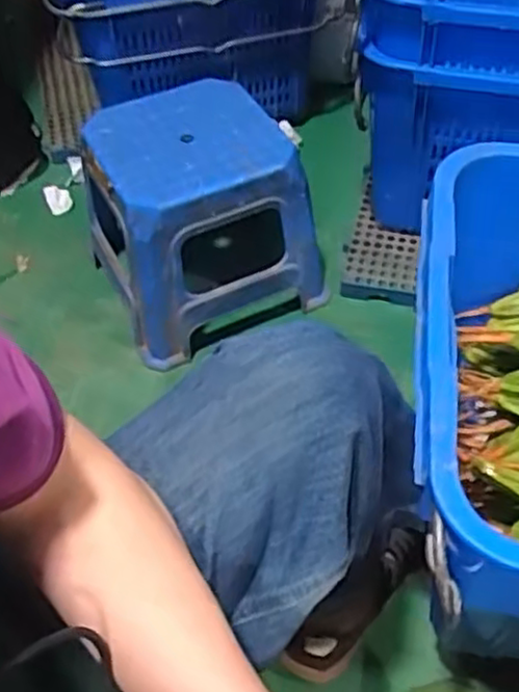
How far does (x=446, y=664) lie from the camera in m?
0.78

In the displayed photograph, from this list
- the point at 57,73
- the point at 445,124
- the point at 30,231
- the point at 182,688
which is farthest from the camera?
the point at 57,73

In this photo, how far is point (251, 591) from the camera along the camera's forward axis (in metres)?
0.45

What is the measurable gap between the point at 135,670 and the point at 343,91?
3.959 ft

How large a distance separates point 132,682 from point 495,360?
0.58 m

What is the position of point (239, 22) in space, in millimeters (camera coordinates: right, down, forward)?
(-29, -490, 1133)

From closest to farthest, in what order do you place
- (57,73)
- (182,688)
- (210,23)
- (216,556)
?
(182,688), (216,556), (210,23), (57,73)

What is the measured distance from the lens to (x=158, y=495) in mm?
421

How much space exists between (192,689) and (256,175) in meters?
0.66

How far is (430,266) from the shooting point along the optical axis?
610 millimetres

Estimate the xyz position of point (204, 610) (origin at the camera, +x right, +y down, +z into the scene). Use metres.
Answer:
(-0.028, 0.135, 0.382)

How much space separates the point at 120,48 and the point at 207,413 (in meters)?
0.90

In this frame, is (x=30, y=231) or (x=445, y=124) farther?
(x=30, y=231)

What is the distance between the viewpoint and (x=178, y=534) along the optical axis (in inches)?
15.99

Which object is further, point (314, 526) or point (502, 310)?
point (502, 310)

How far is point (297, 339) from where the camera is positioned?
16.76 inches

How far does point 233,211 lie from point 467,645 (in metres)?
0.55

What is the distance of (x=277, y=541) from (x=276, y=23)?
0.93 meters

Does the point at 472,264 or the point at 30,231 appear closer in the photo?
the point at 472,264

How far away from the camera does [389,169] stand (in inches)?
40.41

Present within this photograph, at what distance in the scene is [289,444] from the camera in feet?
1.32

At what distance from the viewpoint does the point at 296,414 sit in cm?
40.2

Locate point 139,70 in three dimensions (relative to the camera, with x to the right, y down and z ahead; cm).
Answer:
(-18.5, -43.0, 117.5)
